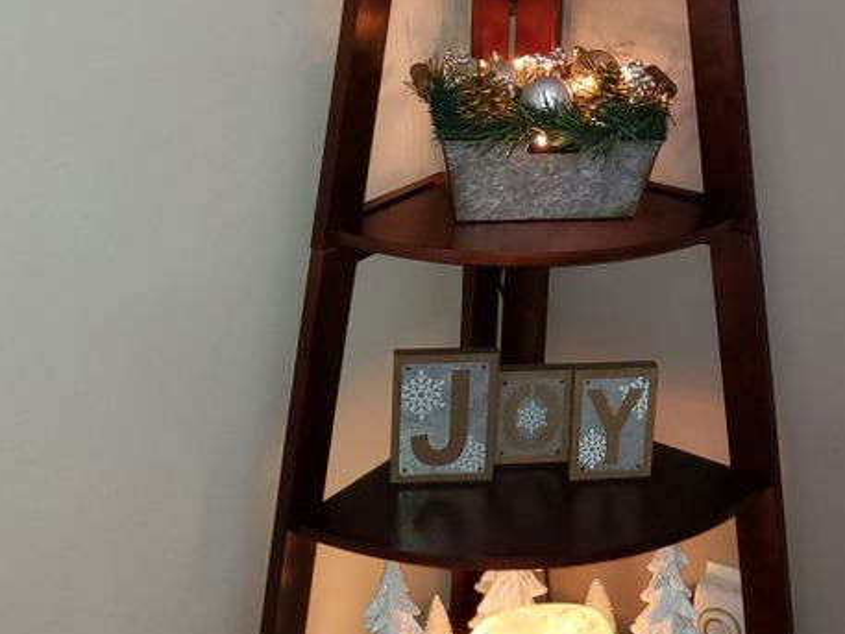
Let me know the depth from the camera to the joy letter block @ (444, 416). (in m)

2.061

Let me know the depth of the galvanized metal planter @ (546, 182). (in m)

1.987

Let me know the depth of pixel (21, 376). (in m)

1.728

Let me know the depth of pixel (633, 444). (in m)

2.115

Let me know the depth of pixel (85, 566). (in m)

1.823

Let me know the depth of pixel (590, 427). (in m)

2.093

